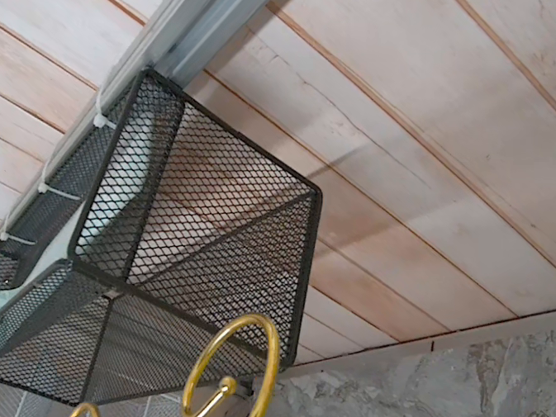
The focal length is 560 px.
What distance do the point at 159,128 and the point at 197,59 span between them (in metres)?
0.038

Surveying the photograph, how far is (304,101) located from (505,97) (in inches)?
4.64

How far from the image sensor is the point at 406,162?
38.3 cm

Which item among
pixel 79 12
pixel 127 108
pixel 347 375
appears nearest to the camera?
pixel 127 108

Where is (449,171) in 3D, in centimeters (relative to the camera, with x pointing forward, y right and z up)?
(38.2, 11.5, 2.3)

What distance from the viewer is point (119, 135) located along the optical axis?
0.271 m

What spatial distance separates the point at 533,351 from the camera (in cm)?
46.5

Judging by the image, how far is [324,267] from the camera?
50.9 centimetres

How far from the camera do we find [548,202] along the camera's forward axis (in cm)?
38.6

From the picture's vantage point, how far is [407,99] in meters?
0.341

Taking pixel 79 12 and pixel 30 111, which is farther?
pixel 30 111

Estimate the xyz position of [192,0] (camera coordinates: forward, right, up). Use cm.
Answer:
(25.9, -4.0, 8.8)

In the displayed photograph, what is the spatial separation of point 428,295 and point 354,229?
0.365ft

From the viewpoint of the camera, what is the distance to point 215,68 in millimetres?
351

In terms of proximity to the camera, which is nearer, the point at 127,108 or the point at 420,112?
the point at 127,108

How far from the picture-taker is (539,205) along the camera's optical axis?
15.34 inches

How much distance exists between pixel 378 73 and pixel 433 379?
0.317 meters

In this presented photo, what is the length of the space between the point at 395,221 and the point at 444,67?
0.142 metres

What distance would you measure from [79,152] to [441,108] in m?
0.230

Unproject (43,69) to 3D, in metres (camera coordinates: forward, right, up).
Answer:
(0.382, -0.163, 0.088)

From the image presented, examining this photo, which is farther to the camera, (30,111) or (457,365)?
(457,365)

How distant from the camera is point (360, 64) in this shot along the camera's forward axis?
328 millimetres

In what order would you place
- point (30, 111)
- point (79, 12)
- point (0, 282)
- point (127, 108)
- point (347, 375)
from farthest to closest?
point (347, 375) > point (0, 282) > point (30, 111) > point (79, 12) > point (127, 108)
